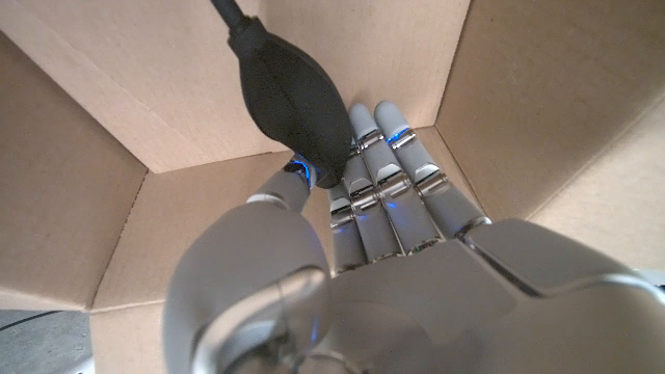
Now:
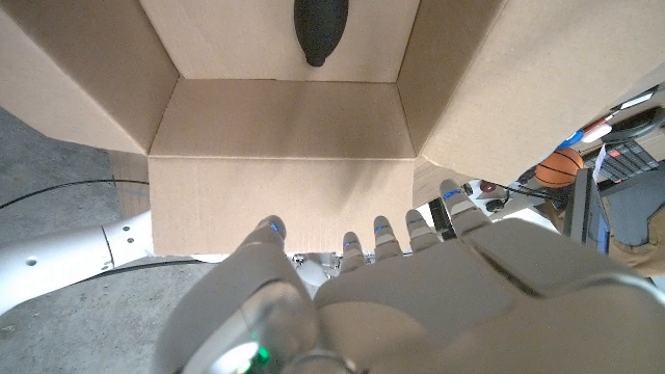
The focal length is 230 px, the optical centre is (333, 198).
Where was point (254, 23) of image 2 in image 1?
[228, 91]
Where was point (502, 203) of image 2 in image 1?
hidden
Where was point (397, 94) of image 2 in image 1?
[440, 141]
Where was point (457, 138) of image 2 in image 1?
[594, 219]
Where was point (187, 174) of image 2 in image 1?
[148, 329]
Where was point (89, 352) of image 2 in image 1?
out of view
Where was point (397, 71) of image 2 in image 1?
[435, 111]
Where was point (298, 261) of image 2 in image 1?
hidden
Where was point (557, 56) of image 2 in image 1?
out of view
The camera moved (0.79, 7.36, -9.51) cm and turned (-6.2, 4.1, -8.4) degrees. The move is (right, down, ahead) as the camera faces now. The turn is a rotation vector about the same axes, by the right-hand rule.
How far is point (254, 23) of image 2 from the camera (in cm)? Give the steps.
In image 1: (228, 91)
Lens distortion: small, but non-square pixels can throw off triangulation
Estimated depth ≈ 26.5 cm
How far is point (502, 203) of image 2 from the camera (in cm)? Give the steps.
In image 1: hidden, so can't triangulate
Estimated depth ≈ 96.9 cm
